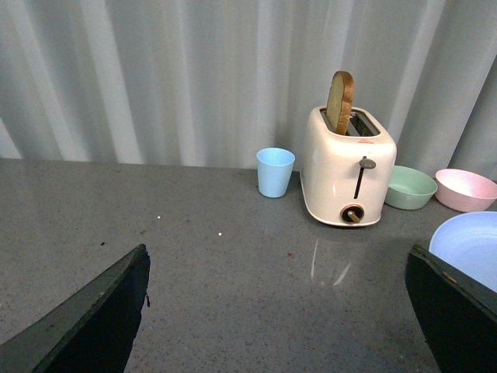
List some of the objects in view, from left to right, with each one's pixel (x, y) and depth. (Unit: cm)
gray curtain: [196, 82], 64.4 cm
light blue cup: [275, 165], 59.9 cm
bread slice: [340, 101], 52.2 cm
cream toaster: [345, 179], 50.2 cm
green bowl: [409, 188], 68.5 cm
pink bowl: [460, 190], 68.7 cm
blue plate: [467, 242], 43.5 cm

